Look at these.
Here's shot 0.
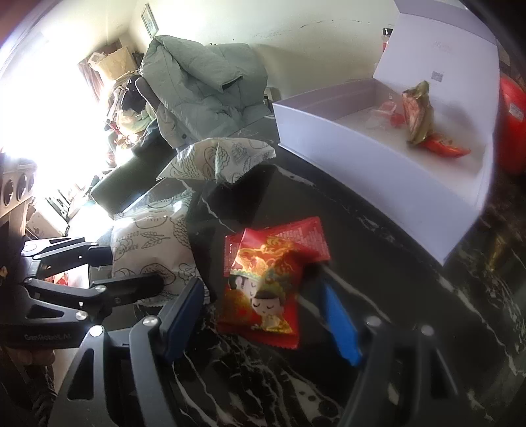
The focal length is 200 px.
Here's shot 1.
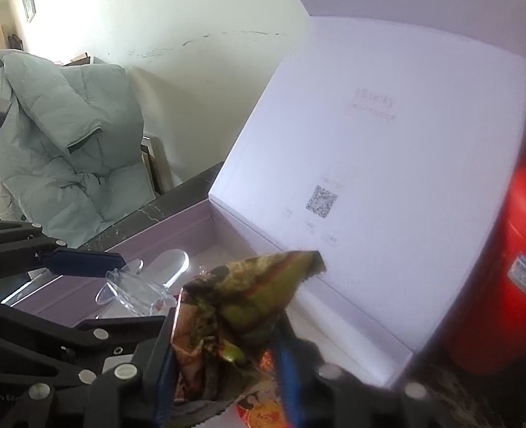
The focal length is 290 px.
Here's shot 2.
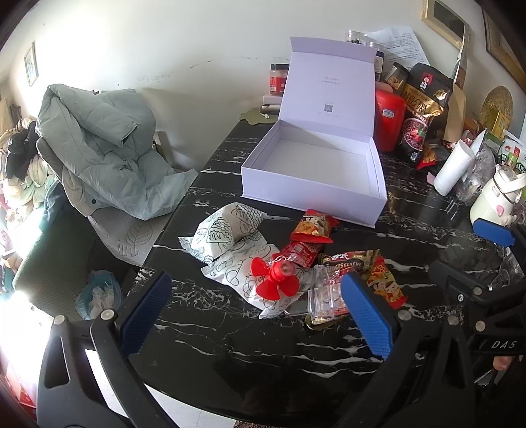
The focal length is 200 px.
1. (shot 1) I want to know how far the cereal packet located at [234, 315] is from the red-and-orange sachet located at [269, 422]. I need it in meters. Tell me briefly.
0.105 m
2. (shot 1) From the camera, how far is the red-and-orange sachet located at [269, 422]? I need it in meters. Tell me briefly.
Maybe 0.146 m.
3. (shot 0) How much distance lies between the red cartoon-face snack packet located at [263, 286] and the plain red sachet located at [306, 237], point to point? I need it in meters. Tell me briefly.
Close to 0.052 m.
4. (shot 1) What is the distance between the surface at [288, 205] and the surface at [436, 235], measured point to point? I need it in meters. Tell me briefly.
Approximately 0.110 m.
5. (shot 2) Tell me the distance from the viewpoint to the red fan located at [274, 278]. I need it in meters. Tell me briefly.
I'd estimate 0.181 m.
